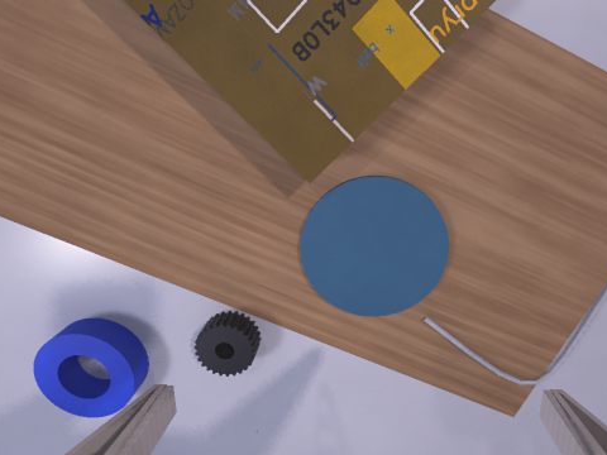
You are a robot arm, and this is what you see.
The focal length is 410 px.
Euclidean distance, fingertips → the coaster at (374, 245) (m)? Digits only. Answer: 0.136
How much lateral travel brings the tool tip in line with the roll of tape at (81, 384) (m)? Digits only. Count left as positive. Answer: +0.179
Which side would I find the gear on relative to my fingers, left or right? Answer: left
